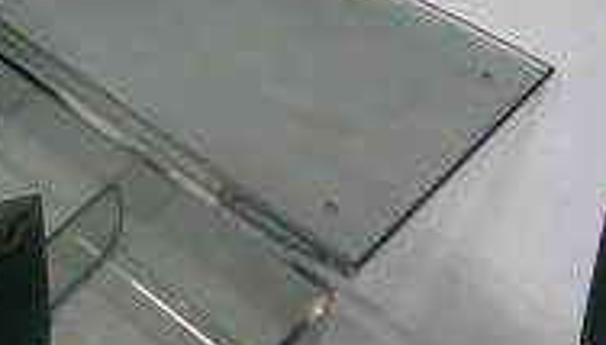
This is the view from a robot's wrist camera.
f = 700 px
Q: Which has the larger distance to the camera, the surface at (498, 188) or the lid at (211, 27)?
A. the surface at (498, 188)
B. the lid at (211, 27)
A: B
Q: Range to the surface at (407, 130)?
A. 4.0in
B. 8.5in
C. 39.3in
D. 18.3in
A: B
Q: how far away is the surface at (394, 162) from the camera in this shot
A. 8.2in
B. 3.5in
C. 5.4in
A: A
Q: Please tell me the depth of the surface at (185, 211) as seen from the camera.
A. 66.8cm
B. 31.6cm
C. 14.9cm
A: C
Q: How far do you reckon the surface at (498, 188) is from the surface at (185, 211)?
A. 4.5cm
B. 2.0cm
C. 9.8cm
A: C
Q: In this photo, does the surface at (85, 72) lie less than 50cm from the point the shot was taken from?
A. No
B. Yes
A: B
